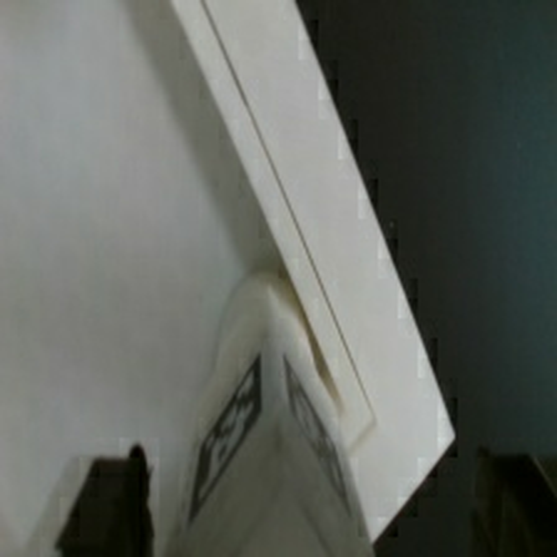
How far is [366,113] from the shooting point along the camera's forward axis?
0.145 metres

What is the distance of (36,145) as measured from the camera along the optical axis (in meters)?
0.133

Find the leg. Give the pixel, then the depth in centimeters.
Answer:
(262, 421), 7.7 centimeters

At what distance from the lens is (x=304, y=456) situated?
0.074 m

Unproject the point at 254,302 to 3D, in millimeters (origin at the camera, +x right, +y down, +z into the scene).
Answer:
(-9, 5, 127)

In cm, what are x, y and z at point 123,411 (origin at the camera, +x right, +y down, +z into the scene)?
(-6.0, 2.9, 14.9)

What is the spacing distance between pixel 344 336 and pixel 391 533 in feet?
0.242

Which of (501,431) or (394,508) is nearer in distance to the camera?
(394,508)

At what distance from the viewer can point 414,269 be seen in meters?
0.155

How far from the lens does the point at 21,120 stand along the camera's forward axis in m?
0.132

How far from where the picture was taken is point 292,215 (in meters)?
0.118

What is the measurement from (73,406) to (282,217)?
0.091 meters

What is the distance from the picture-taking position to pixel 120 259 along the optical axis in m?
0.141

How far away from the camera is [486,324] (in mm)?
161

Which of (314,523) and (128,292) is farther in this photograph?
(128,292)

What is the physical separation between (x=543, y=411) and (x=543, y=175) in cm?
5.7

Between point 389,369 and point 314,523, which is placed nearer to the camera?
point 314,523

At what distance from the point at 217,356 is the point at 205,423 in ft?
0.169
